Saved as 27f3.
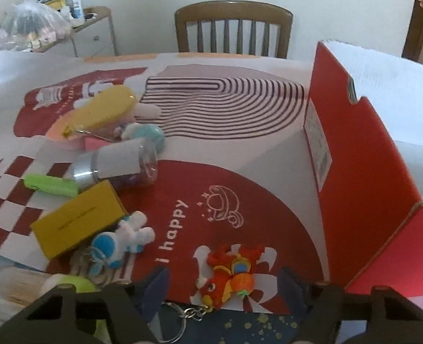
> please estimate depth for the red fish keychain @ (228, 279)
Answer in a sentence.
The camera sees the red fish keychain @ (228, 279) at a depth of 6.5 inches.
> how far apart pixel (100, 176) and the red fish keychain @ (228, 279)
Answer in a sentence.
Pixel (100, 176) and the red fish keychain @ (228, 279) sit about 5.2 inches from each other.
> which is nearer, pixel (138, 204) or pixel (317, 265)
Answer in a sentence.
Between pixel (138, 204) and pixel (317, 265), the one closer to the camera is pixel (317, 265).
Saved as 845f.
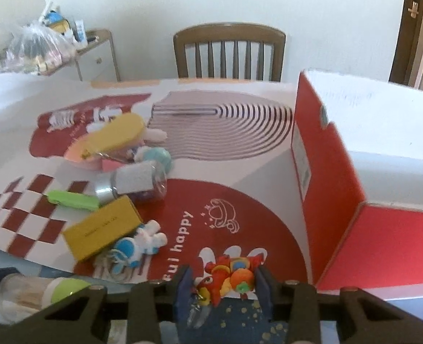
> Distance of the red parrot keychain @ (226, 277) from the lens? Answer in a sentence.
The distance from the camera to the red parrot keychain @ (226, 277) is 5.2 inches.
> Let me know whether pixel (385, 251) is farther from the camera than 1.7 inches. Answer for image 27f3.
Yes.
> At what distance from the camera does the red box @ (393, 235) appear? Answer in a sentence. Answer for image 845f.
The scene depth at the red box @ (393, 235) is 5.4 inches.
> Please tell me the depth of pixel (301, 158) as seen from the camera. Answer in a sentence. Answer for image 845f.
The image puts pixel (301, 158) at a depth of 11.1 inches.
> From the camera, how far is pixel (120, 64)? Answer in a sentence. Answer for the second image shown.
The range from the camera to pixel (120, 64) is 46.8 inches.
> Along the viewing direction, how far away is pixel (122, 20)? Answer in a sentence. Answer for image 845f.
The depth of pixel (122, 20) is 41.0 inches.
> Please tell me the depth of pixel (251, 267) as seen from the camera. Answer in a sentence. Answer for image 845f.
As far as I can tell, pixel (251, 267) is 5.4 inches from the camera.
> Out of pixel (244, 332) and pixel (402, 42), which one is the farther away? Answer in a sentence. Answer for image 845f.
Looking at pixel (244, 332) and pixel (402, 42), the one further back is pixel (402, 42).
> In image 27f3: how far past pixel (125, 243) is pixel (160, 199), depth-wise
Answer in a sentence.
Behind pixel (125, 243), at a greater camera distance, sits pixel (160, 199), by 1.8 inches.
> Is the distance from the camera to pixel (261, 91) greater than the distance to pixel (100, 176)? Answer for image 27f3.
Yes.
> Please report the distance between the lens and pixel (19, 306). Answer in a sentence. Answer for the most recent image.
Pixel (19, 306) has a depth from the camera of 5.2 inches.
